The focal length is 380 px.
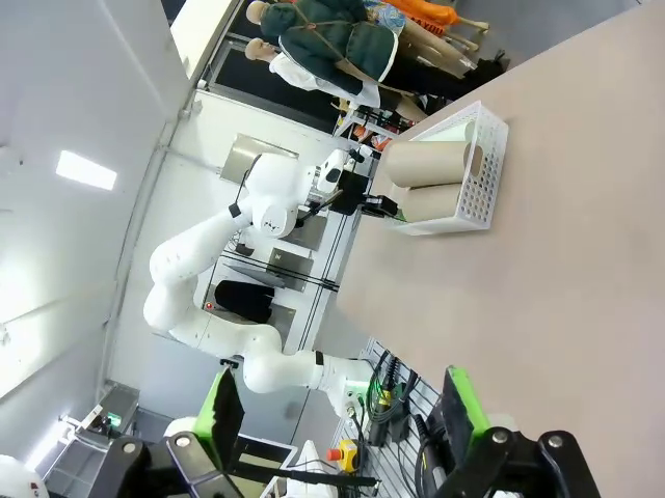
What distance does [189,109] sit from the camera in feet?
12.470

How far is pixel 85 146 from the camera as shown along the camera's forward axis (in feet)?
7.098

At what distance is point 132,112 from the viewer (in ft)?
8.847

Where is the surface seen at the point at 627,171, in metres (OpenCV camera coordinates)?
(0.323, -0.098, 0.323)

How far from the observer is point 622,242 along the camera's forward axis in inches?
12.37

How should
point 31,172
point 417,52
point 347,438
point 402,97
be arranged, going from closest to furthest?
point 347,438 → point 31,172 → point 417,52 → point 402,97

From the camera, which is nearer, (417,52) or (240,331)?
(240,331)

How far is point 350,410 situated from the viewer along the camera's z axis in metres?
1.035

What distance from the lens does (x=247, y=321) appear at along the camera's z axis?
13.244ft

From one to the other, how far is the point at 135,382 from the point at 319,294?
2.432 metres

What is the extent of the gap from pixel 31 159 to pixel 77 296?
4.834ft

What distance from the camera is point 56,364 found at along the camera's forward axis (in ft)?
8.215

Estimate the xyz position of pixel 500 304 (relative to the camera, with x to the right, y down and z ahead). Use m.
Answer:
(0.225, 0.062, 0.484)

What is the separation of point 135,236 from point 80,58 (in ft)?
7.622

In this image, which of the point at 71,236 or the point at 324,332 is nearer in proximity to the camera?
the point at 71,236

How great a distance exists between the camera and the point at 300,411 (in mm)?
4127

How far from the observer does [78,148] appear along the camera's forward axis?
2.083m

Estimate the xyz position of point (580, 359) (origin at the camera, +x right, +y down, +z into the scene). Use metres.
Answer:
(0.255, 0.105, 0.329)

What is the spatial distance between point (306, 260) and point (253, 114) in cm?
178.2

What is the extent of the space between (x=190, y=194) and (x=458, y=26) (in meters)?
3.308

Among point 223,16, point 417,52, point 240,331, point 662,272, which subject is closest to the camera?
point 662,272

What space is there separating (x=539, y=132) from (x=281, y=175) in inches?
18.55

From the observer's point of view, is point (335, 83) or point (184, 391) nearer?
point (335, 83)
